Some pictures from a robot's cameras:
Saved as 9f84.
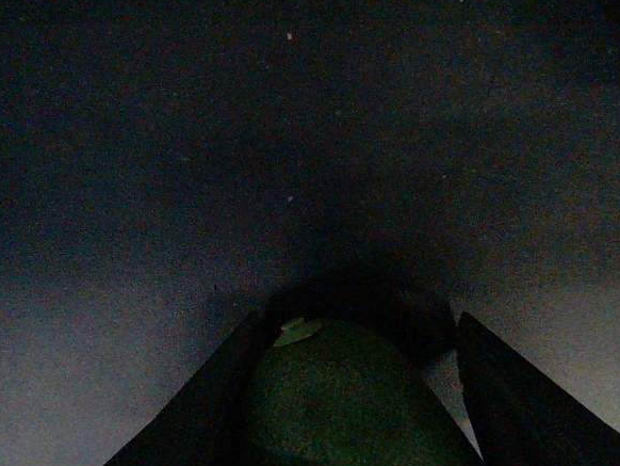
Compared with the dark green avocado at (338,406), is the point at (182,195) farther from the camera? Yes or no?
Yes
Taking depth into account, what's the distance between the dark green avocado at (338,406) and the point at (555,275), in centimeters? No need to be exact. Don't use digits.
Seven centimetres
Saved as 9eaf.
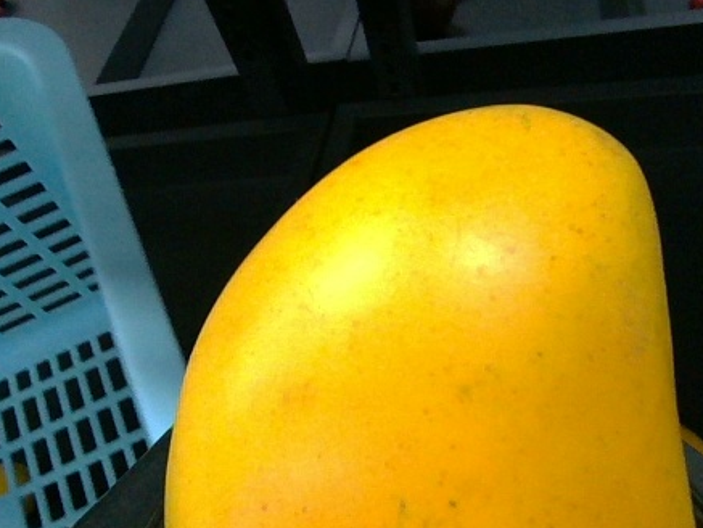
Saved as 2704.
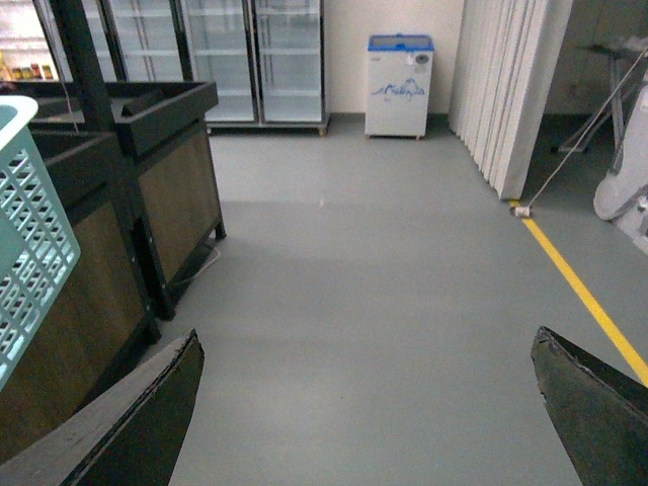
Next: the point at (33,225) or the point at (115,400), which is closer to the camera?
The point at (115,400)
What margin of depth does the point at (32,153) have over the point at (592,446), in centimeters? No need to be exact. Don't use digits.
Twenty-seven centimetres
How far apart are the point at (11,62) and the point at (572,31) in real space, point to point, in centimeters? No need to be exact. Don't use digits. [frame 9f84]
Thirteen centimetres
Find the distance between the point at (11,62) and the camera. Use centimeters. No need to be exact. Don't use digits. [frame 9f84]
Ten centimetres
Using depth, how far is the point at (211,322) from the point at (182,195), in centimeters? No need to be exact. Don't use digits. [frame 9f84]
Three centimetres
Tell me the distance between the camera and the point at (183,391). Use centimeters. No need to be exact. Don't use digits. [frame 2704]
Nine centimetres
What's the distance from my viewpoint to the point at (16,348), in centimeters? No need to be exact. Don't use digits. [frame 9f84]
Eleven centimetres
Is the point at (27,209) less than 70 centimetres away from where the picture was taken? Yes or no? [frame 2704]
Yes
